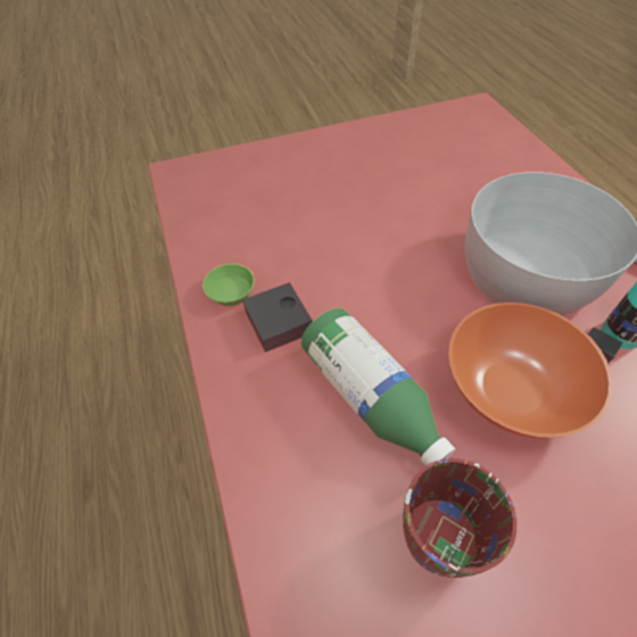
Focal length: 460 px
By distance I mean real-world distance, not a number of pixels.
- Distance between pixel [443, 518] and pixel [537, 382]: 186 mm
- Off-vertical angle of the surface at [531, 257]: 90 degrees
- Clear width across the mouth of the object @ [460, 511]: 76 mm
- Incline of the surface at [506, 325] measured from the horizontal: 58 degrees
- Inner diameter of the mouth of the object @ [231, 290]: 61 mm
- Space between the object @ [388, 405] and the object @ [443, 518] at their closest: 13 mm
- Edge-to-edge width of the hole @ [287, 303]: 20 mm
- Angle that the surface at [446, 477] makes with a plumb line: 6 degrees
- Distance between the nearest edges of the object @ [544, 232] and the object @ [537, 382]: 14 mm
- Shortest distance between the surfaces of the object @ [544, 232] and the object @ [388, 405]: 159 mm
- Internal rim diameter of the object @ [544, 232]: 182 mm
